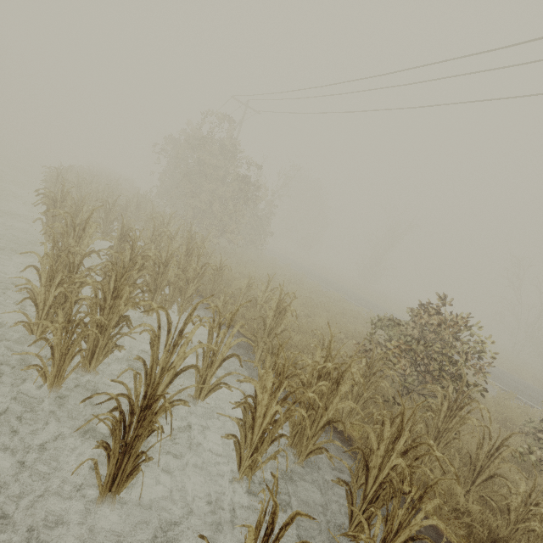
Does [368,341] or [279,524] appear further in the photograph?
[368,341]

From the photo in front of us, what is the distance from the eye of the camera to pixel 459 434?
4.49 m

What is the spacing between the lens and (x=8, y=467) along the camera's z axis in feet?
8.57

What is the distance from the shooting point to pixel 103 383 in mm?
4031

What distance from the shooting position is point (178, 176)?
20.1 meters

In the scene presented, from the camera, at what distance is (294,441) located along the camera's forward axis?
411 cm

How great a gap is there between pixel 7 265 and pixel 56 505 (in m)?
5.88

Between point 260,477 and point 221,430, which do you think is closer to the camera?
point 260,477

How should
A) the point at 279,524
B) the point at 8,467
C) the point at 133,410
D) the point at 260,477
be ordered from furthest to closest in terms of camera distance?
the point at 260,477
the point at 279,524
the point at 8,467
the point at 133,410

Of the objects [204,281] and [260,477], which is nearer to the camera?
[260,477]

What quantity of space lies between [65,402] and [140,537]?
1912 mm

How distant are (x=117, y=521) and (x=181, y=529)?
1.98ft

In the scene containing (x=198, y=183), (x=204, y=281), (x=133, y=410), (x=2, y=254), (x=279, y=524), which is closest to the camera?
(x=133, y=410)

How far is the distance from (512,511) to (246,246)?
2141cm

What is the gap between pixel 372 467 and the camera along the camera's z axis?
10.2 feet

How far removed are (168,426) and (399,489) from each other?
2.92 meters

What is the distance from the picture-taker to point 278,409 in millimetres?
2818

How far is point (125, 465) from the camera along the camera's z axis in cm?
255

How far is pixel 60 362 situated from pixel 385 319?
675cm

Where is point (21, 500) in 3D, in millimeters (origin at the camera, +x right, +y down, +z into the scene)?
(-2229, 2040, 2422)
